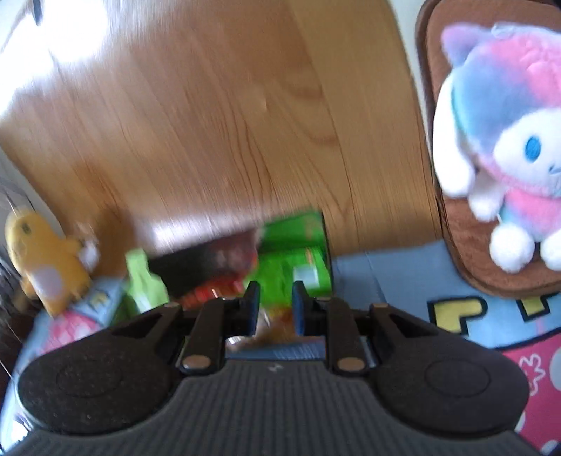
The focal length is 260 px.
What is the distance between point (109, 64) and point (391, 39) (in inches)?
12.36

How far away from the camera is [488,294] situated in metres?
0.158

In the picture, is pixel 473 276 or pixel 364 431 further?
pixel 473 276

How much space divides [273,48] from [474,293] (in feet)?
0.926

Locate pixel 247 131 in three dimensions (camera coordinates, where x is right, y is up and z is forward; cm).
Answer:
(-2.8, 10.1, 27.1)

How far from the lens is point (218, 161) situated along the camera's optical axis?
0.306 meters

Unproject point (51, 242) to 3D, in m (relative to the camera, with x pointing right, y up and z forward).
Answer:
(-0.413, -0.033, 0.358)

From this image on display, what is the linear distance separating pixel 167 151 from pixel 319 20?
0.236m

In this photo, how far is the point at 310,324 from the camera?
0.086m

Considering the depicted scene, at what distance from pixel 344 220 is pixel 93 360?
0.281 meters

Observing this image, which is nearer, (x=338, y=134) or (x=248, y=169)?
(x=338, y=134)

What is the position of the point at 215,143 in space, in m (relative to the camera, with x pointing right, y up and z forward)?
(-0.067, 0.094, 0.290)

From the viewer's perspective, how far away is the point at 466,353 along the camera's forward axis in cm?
5.1

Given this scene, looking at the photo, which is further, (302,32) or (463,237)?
(463,237)

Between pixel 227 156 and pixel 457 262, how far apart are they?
27.4 cm

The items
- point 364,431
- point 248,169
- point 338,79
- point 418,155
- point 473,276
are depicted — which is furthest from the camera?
point 248,169

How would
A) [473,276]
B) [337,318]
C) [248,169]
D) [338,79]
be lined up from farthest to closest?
[248,169] → [338,79] → [473,276] → [337,318]

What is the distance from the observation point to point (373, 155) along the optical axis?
25.4 cm

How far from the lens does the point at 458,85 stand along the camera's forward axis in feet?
0.404

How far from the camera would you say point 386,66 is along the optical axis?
190 millimetres

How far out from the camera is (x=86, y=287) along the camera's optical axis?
40.9 cm

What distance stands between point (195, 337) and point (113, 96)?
33.5 centimetres

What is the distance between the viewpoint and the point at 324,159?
0.892 ft
